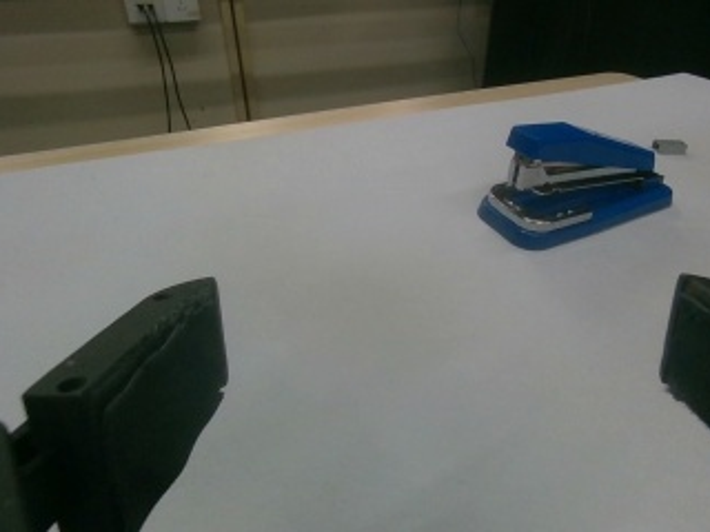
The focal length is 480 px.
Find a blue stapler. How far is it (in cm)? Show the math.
Pixel: (582, 182)
Endpoints: (481, 204), (647, 149)
Apparent size = √((647 − 481)² + (204 − 149)²) = 175 px
Physical size ≈ 11.2 cm
Distance from the camera = focal length × physical size ÷ apparent size = 480 × 11.2 ÷ 175 = 30.7 cm
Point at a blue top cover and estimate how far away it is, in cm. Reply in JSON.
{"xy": [553, 142], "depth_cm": 26.4}
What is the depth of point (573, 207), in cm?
29.2
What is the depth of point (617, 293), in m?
0.25
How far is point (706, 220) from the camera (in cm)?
31.5
